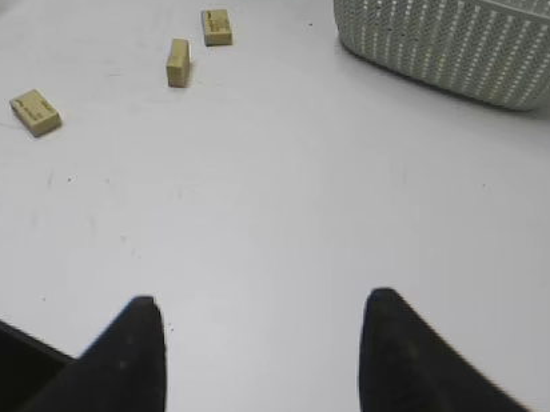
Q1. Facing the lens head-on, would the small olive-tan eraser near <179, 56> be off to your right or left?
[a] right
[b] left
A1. [a] right

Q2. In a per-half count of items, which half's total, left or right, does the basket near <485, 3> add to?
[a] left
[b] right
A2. [b] right

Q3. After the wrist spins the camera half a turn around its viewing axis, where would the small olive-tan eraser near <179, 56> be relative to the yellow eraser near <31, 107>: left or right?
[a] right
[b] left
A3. [b] left

